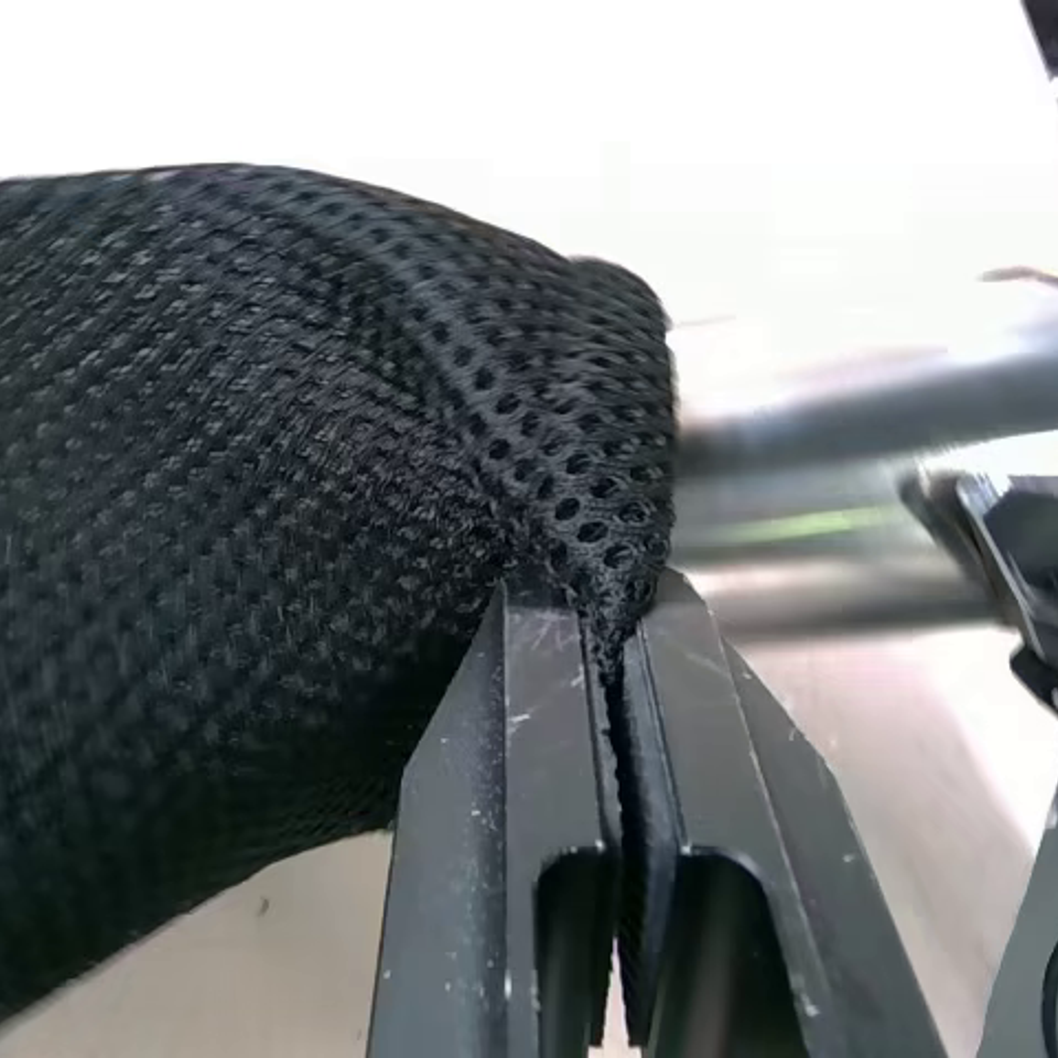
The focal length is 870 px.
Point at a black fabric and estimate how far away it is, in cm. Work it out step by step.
Location: (173, 461)
Edges: (228, 168), (228, 882)
Apparent size = 882 − 168 = 714 px
Physical size ≈ 7.5 cm
Distance = focal length × physical size ÷ apparent size = 870 × 7.5 ÷ 714 = 9.1 cm
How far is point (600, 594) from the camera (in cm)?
7.4
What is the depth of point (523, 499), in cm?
7.8
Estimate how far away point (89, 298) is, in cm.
8.9
